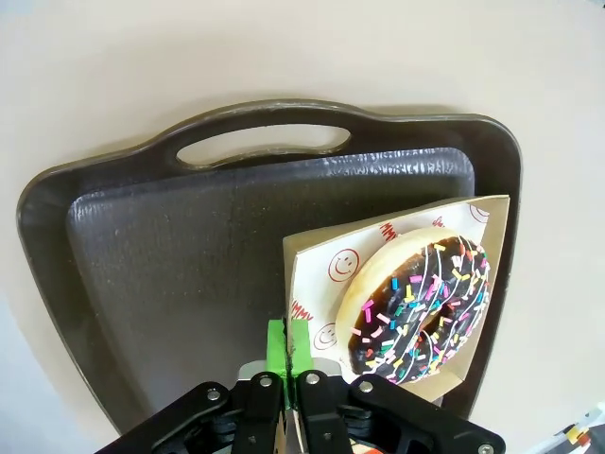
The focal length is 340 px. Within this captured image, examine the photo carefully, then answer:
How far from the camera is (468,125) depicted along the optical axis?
16.0 cm

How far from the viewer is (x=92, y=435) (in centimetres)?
23.9

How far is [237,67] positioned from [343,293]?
120mm

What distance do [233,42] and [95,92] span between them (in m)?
0.079

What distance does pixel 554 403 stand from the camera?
327mm

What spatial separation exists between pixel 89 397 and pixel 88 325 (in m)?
0.094

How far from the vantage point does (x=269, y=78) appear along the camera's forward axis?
0.161 meters

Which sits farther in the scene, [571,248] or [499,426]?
[499,426]

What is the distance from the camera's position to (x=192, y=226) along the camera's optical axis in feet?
0.594

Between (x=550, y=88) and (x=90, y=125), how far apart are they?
291 millimetres

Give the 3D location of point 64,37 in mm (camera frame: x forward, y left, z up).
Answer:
(134, 131, 107)

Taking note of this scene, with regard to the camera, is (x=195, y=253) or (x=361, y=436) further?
(x=195, y=253)

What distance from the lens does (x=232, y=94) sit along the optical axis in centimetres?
16.1

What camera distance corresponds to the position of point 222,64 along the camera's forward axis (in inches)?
6.11

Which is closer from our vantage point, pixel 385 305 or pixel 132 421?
pixel 385 305

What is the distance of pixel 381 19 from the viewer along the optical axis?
155 mm

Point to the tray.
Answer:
[189,237]

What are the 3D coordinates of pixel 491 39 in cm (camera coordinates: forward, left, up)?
(16.3, -11.5, 11.7)
